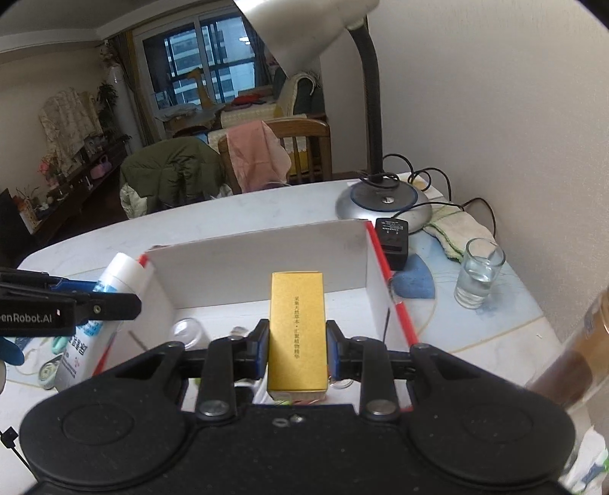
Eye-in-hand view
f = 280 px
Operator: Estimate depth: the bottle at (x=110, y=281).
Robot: About 0.167 metres.
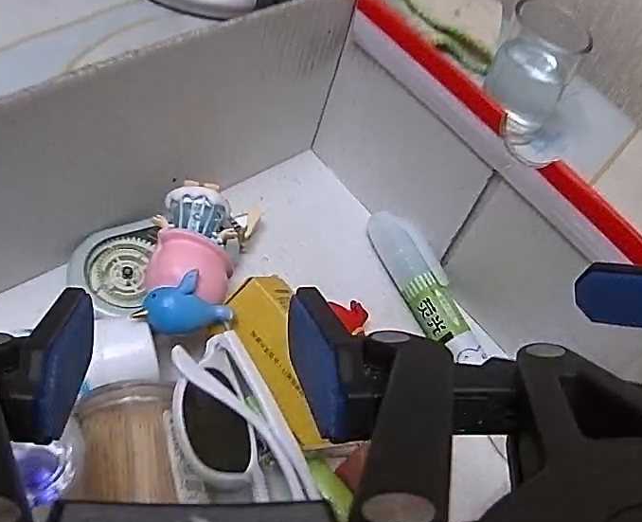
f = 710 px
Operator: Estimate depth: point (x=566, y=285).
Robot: About 0.299 metres.
